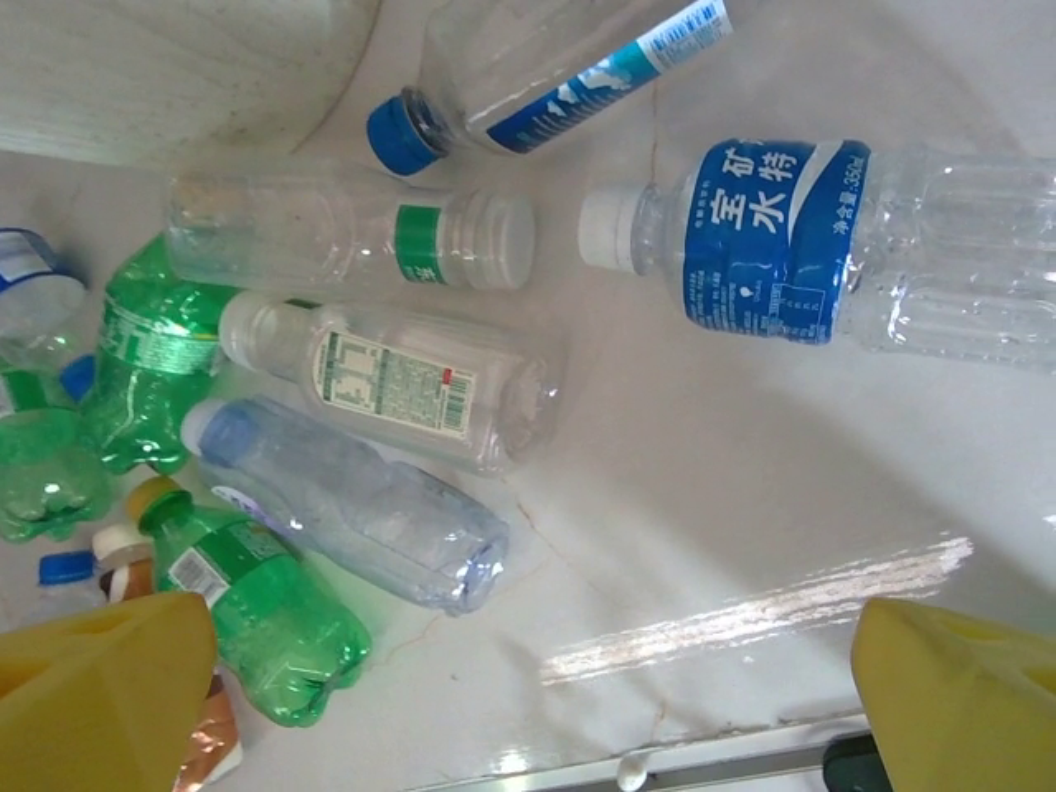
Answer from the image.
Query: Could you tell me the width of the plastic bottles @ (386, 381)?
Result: 5.3 cm
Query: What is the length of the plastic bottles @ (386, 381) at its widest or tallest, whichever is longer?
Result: 16.5 cm
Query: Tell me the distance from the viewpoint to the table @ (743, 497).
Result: 25.8 cm
